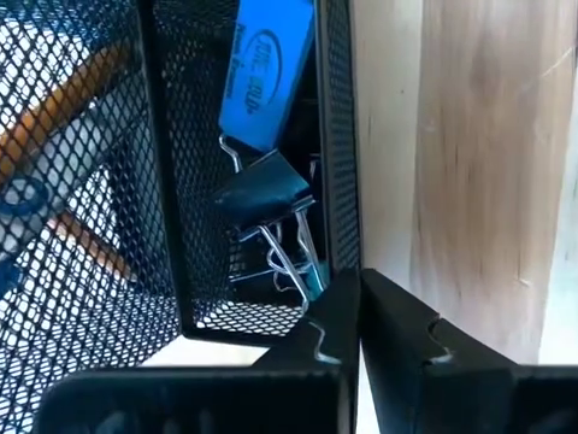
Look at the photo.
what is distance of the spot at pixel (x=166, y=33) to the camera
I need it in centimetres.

I'd estimate 15.9 cm.

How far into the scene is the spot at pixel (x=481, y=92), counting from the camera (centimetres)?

It's roughly 12.1 cm from the lens.

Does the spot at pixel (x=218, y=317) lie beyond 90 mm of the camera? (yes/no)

yes

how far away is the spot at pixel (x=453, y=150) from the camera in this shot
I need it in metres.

0.127 m, roughly.

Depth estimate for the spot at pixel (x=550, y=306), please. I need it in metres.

It's about 0.123 m away.

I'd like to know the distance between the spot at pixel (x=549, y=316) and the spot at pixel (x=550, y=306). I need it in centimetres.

Best guess: 0.3 cm.

